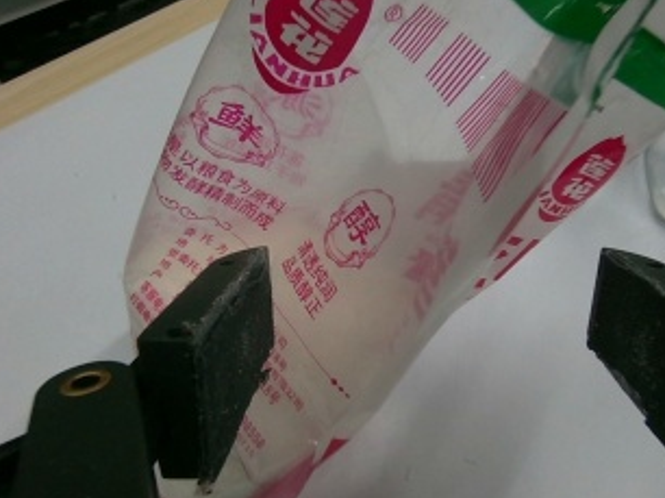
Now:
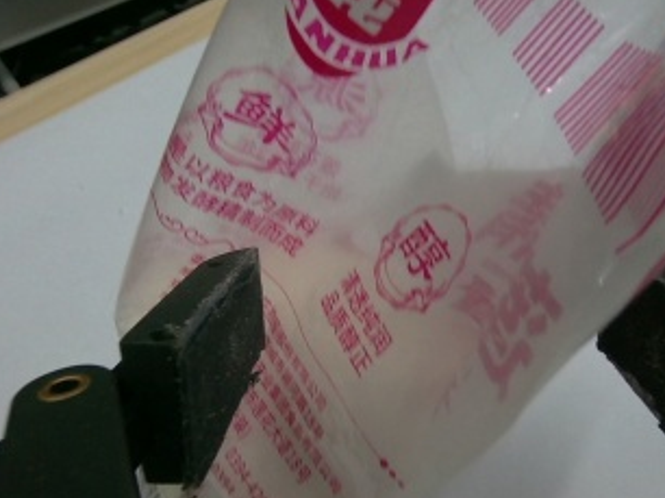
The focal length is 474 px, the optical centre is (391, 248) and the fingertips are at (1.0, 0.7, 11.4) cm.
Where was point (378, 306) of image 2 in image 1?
[326, 265]
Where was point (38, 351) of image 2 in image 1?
[46, 322]
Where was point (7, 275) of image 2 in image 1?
[11, 255]
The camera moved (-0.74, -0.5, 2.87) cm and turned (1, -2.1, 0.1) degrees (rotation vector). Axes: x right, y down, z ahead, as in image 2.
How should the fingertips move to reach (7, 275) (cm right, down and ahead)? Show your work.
In image 1: (11, 255)
Lens distortion: small
With the camera's turn undone = (11, 255) rotated by (-1, 2.1, -0.1) degrees = (39, 264)
Shift in x = 39 - 7 = 32 px
Pixels from centre = 39 - 391 = -352 px
Depth = (focal length * move right - pixels from centre * move ahead) / shift = (474 * (-0.74) - (-352) * 2.87) / 32 = (-350.76 - (-1010.24)) / 32 = 659.48 / 32 = 20.6 cm
Right of the camera ≈ -16.9 cm
Down from the camera ≈ 1.2 cm
Offset = (right, down, depth) - fingertips = (-16.9, 1.2, 20.6) - (1.0, 0.7, 11.4) = (-17.9, 0.5, 9.2) cm
Would closing now pinch that exact spot? no
